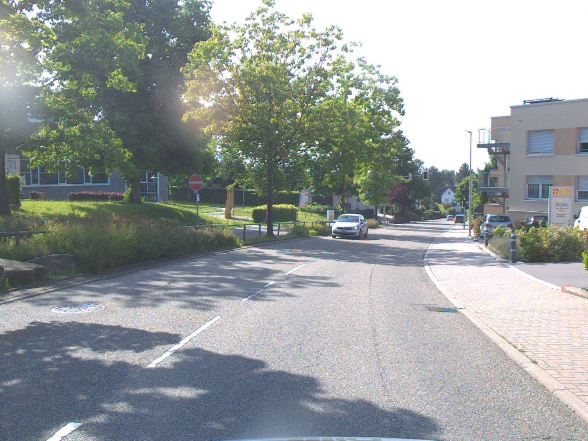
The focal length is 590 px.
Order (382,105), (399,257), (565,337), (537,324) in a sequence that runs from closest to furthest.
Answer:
(565,337), (537,324), (399,257), (382,105)

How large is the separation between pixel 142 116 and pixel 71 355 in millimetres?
33781

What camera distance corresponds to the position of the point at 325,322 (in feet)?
27.9

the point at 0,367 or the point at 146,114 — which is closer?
the point at 0,367

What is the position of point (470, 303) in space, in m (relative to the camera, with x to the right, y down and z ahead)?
(3.15, 1.41, 10.54)

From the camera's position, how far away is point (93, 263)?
13432 mm

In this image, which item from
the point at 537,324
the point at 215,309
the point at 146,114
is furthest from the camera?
the point at 146,114

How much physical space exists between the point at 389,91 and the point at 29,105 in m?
28.3

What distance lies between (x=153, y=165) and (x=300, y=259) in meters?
22.9

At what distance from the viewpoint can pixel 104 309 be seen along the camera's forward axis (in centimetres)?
943

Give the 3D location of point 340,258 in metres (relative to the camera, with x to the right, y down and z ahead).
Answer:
(1.58, 1.24, 20.24)

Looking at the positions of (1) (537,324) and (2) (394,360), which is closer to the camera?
(2) (394,360)

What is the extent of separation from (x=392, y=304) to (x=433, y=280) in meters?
4.33

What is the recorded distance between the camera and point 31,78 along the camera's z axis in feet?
37.3

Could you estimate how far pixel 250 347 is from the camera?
6.92m

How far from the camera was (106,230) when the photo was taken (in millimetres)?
15212

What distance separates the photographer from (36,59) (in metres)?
11.2

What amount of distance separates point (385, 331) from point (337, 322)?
2.83 feet

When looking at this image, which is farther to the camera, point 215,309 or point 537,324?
point 215,309

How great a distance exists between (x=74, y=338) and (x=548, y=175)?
125 feet

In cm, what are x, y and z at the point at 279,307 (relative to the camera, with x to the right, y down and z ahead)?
(-25, 137, 980)

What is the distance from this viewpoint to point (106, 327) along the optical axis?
26.0ft

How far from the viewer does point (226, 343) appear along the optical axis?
7053mm
